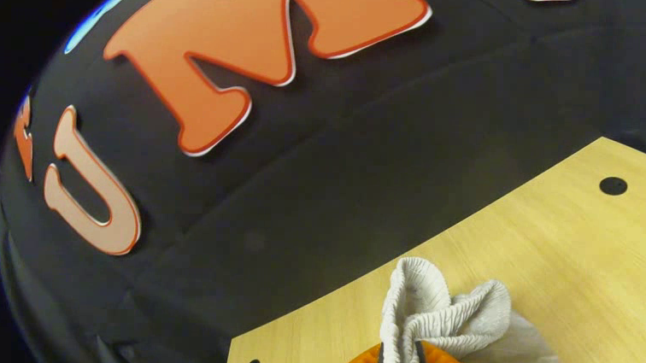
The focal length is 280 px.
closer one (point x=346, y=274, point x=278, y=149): Point x=278, y=149.
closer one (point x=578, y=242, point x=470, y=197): Point x=578, y=242.
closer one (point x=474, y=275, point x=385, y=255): Point x=474, y=275.
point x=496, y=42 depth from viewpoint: 0.33 meters.
